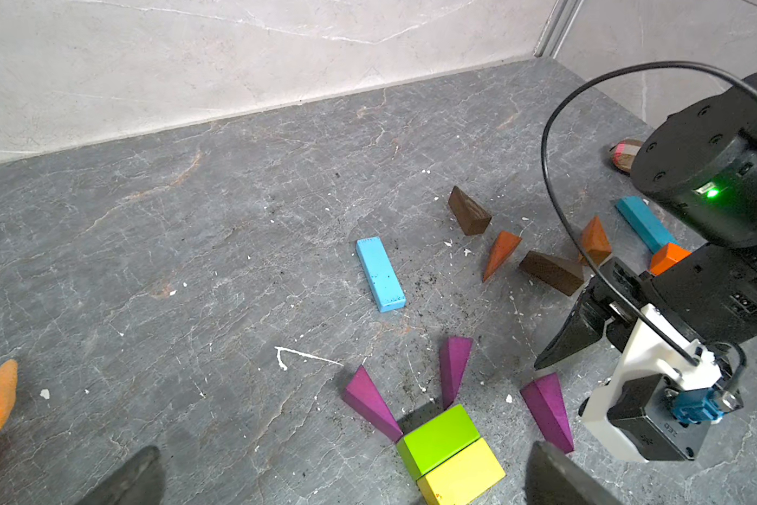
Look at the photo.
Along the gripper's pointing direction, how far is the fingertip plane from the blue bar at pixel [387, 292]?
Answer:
Around 27.1 centimetres to go.
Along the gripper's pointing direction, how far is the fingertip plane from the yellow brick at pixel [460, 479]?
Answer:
Around 11.7 centimetres to go.
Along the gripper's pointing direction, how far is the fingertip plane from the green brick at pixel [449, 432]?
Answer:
Around 14.5 centimetres to go.
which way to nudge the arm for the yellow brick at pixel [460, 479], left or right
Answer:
My answer: right.
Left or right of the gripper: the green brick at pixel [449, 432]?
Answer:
Right, as far as I can tell.
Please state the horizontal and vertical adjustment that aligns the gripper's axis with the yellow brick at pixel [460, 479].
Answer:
Go 8.9 centimetres right and 17.7 centimetres down.
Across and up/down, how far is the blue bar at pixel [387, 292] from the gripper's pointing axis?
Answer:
Go 4.6 centimetres right and 11.3 centimetres down.
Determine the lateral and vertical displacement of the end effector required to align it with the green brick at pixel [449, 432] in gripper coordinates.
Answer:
You'd move 8.6 centimetres right and 16.3 centimetres down.
